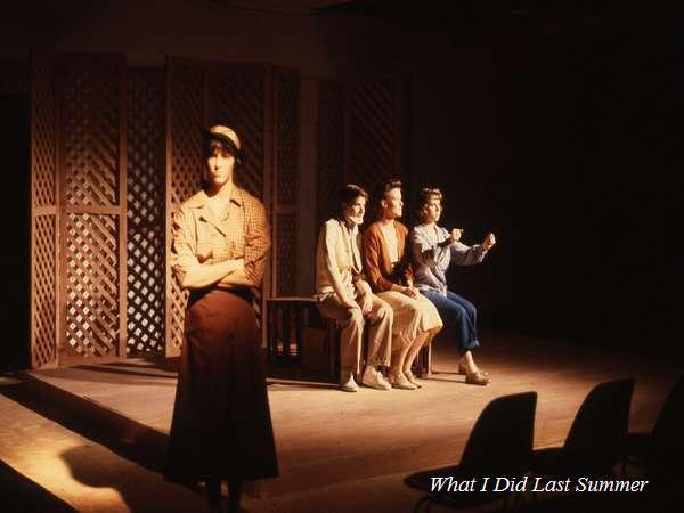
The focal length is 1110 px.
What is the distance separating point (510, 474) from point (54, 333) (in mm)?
4730

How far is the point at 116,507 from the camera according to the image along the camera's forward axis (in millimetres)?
4961

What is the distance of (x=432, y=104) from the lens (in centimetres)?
1026

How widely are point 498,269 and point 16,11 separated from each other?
4.57 meters

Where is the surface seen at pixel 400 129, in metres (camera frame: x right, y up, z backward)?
(0.48, 1.04, -9.12)

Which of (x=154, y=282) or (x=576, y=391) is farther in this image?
(x=154, y=282)

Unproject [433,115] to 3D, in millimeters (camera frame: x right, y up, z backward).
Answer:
(846, 1298, -10266)

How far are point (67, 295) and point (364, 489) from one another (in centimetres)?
415

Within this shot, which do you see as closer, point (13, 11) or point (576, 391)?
point (576, 391)

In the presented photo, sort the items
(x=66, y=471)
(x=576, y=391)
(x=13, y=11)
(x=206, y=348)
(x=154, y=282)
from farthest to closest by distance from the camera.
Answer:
(x=154, y=282)
(x=13, y=11)
(x=576, y=391)
(x=66, y=471)
(x=206, y=348)

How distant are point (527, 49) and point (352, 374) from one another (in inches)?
158

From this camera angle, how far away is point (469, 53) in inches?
391

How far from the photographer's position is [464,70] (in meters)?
9.98

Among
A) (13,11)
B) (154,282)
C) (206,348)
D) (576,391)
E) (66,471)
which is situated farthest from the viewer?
(154,282)

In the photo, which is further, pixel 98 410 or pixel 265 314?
pixel 265 314

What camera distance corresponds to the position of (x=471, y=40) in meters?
9.90

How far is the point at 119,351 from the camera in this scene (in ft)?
26.7

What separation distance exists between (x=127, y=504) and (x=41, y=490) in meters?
0.44

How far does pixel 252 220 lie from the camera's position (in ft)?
15.5

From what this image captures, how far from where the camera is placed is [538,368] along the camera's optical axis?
24.6ft

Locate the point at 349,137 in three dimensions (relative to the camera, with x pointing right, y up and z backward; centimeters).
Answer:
(6, 100, -938)

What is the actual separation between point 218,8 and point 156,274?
2.26 m

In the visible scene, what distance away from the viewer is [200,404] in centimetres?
454
